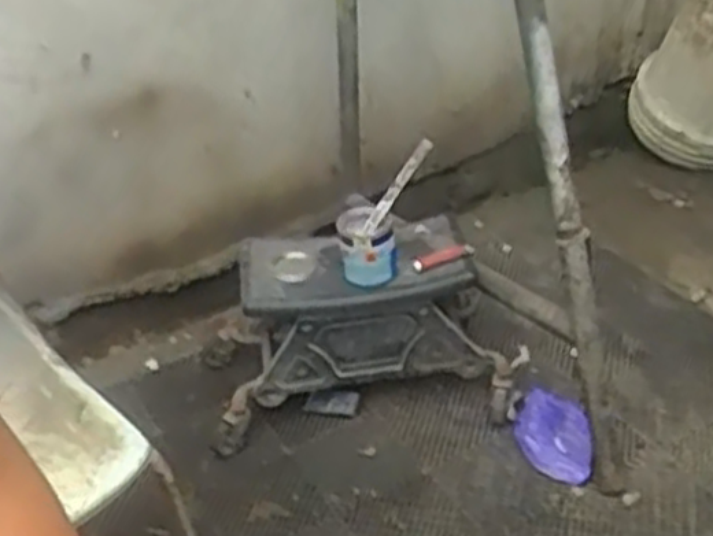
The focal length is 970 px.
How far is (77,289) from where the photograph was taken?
237.7 cm

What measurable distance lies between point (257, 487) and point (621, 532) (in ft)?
2.308

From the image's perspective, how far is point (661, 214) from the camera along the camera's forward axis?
259.7 cm

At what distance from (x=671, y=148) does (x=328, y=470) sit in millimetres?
1456

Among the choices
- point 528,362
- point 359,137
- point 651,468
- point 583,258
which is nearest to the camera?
point 583,258

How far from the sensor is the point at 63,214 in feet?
7.574

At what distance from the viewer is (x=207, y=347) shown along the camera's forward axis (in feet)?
7.063

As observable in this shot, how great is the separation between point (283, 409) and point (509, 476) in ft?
1.556

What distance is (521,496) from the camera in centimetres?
180.0

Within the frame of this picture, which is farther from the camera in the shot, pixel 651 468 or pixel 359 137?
pixel 359 137

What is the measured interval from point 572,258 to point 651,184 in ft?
3.792

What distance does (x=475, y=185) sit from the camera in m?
2.804

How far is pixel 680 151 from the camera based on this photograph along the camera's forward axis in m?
2.716

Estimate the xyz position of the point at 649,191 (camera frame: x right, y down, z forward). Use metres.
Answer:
(0.803, -0.210, 2.681)

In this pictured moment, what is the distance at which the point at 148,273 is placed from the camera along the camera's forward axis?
2.444 meters

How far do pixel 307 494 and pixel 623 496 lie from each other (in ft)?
1.911

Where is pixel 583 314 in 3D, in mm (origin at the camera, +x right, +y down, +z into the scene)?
(390, 80, 1675)

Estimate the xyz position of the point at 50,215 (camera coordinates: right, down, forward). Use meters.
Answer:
(-0.725, -0.123, 2.302)

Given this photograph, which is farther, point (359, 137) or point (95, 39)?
point (359, 137)

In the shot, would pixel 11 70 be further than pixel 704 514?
Yes

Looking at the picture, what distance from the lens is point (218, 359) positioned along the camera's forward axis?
6.998ft

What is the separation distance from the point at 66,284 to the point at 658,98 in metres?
1.673

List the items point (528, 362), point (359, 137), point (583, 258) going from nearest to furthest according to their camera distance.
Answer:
1. point (583, 258)
2. point (528, 362)
3. point (359, 137)
